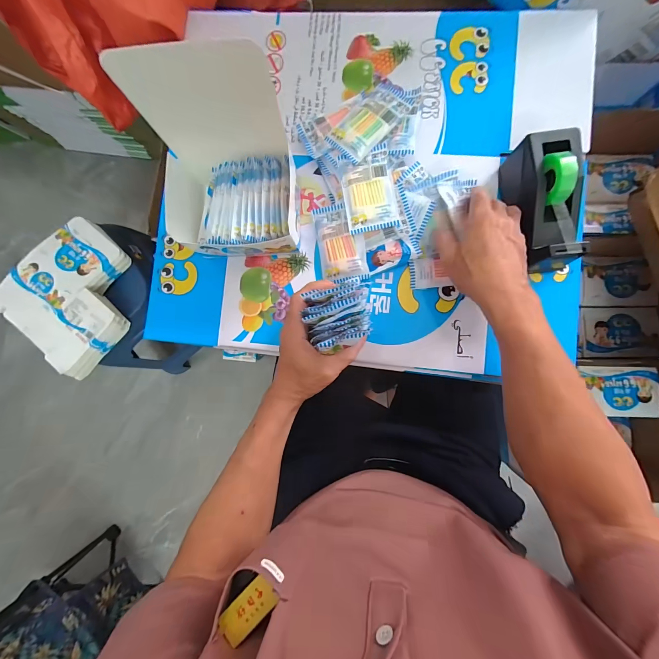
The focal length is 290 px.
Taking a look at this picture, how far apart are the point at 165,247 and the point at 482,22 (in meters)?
0.552

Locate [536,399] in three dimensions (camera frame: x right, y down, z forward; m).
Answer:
(0.197, 0.067, 0.279)

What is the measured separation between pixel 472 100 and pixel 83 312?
79.9 centimetres

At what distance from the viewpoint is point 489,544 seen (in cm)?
25.3

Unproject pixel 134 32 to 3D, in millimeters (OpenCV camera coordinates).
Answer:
(-281, -427, 422)

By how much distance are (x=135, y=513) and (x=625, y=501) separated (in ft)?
4.471

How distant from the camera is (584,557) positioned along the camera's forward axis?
240mm

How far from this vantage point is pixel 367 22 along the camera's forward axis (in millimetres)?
426

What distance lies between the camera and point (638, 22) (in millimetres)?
475

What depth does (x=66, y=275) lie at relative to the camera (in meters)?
0.628

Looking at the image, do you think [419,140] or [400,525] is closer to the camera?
[400,525]

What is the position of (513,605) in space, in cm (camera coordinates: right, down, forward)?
(12.5, 18.8, 20.0)

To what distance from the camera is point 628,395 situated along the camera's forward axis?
584 millimetres

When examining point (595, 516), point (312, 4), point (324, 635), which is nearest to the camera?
point (324, 635)

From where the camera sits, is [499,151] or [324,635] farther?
[499,151]

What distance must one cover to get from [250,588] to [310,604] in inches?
1.90

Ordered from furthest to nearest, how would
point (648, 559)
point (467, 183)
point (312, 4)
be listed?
point (312, 4), point (467, 183), point (648, 559)

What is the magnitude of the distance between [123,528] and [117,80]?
136.9 cm

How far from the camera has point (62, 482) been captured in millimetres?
1079

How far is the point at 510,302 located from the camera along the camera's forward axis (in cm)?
28.2

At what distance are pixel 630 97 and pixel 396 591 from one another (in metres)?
0.930

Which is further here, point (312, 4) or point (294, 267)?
point (312, 4)

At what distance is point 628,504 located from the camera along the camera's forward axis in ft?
0.790
